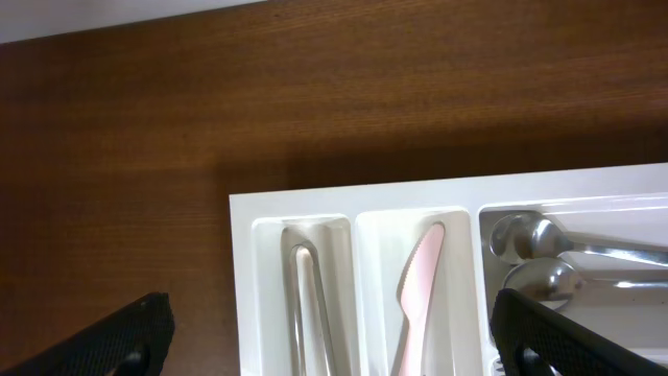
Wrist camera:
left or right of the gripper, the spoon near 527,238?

Confirmed: right.

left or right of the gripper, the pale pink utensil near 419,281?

Confirmed: right.

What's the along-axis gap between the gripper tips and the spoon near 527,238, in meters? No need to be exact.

Roughly 0.14 m ahead of the tips.

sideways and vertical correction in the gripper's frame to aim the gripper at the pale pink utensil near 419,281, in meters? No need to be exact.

Shift 0.07 m right and 0.12 m down.

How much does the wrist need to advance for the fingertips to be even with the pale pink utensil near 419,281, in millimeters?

144 mm from the fingertips.

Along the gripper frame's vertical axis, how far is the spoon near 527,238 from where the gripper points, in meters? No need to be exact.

Move the gripper 0.07 m down.

